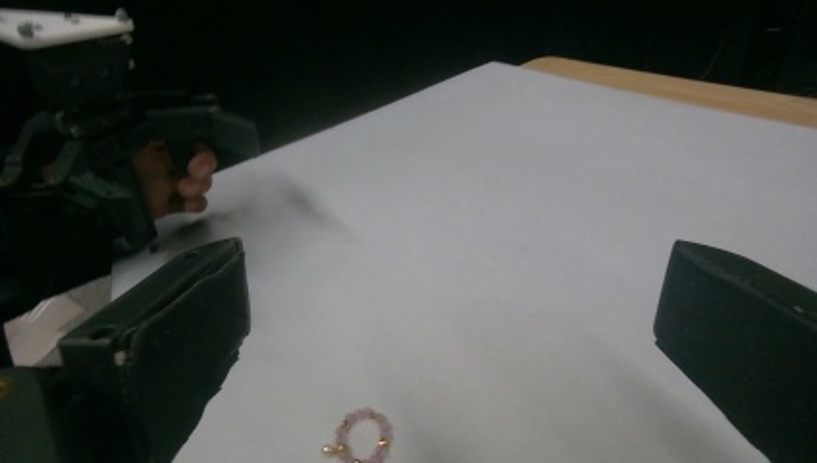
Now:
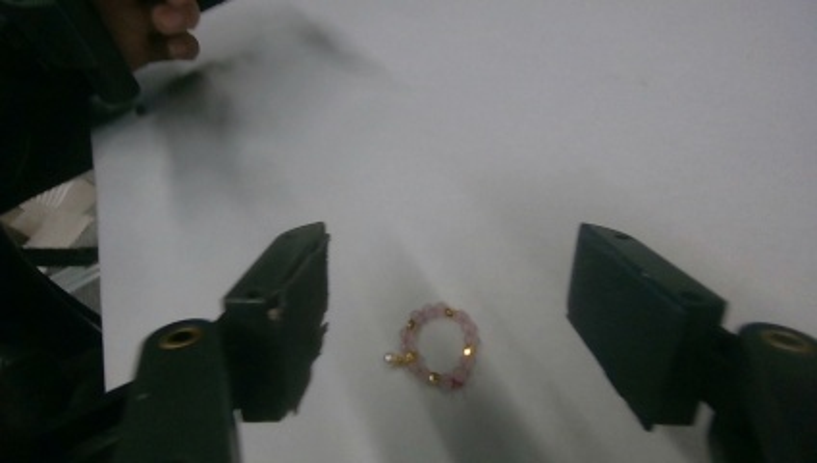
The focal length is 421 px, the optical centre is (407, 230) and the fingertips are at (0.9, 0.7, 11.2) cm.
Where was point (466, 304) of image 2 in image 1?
[386, 409]
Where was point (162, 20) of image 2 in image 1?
[185, 188]
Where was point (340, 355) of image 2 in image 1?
[290, 447]
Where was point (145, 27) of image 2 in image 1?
[170, 191]
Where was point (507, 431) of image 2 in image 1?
out of view
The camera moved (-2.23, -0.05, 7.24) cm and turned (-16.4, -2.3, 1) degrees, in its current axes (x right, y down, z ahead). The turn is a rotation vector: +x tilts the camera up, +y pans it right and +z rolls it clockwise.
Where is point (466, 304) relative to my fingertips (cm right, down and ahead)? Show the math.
Same point in image 1: (386, 409)
Lens distortion: small
Corrected for the turn = (386, 409) rotated by (16.4, 2.3, -1) degrees = (406, 279)
Parallax in x = 406 - 466 = -60 px
Pixels from centre = 406 - 407 = -1 px
Depth = (focal length × move right - pixels from centre × move ahead) / parallax = (421 × (-2.23) - (-1) × 7.24) / (-60) = (-938.83 - (-7.24)) / (-60) = -931.59 / (-60) = 15.5 cm
Right of the camera = (x - centre x) × depth / focal length = (466 - 407) × 15.5 / 421 = 2.2 cm
Down from the camera = (y - centre y) × depth / focal length = (304 - 230) × 15.5 / 421 = 2.7 cm
From the fingertips = (right, down, depth) - fingertips = (2.2, 2.7, 15.5) - (0.9, 0.7, 11.2) = (1.3, 2.0, 4.3) cm
Would closing now pinch that exact spot? no
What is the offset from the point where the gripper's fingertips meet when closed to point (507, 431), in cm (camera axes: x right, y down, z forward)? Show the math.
Same point in image 1: out of view, so can't triangulate
Depth ≈ 12.3 cm
Right of the camera = (x - centre x) × depth / focal length = (507 - 407) × 12.3 / 421 = 2.9 cm
Down from the camera = (y - centre y) × depth / focal length = (431 - 230) × 12.3 / 421 = 5.9 cm
From the fingertips = (right, down, depth) - fingertips = (2.9, 5.9, 12.3) - (0.9, 0.7, 11.2) = (2.0, 5.2, 1.1) cm
Would closing now pinch that exact spot? no
